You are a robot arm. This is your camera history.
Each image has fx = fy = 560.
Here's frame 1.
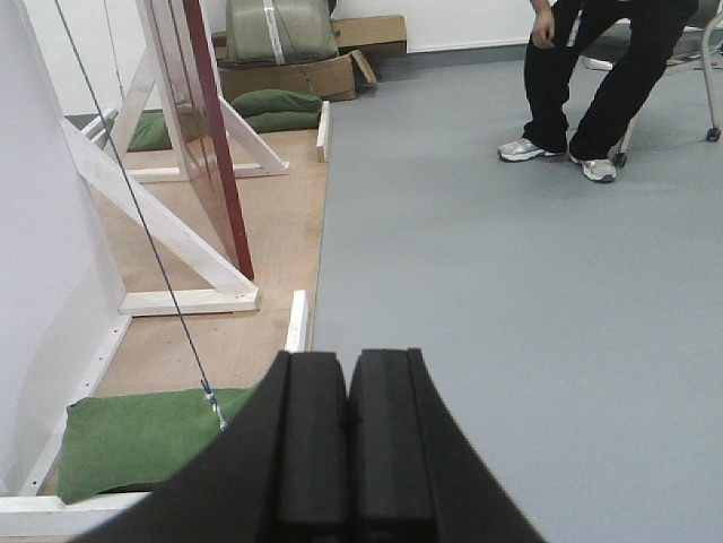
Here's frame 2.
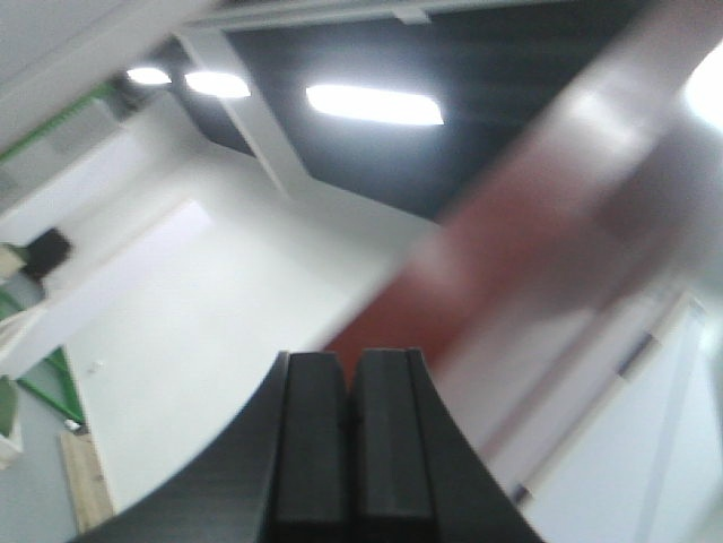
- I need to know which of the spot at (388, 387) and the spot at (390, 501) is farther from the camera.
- The spot at (388, 387).
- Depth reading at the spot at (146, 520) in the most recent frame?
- 0.2ft.
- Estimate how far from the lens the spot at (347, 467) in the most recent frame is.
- 0.3ft.
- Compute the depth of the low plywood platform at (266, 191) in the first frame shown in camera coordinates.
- 7.6ft.
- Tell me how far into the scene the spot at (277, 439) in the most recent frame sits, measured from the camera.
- 0.3ft.
